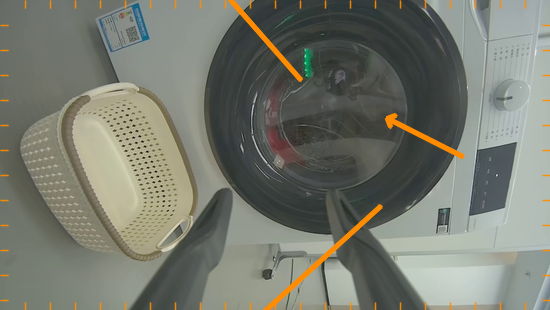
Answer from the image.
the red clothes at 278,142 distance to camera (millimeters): 558
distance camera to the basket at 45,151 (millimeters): 306
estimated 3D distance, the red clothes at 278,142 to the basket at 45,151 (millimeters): 395
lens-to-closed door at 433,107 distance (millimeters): 410
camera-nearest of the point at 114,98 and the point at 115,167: point at 114,98
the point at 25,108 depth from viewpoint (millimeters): 388
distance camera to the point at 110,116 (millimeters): 471
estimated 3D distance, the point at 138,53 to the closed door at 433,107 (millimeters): 566
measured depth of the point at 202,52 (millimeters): 469
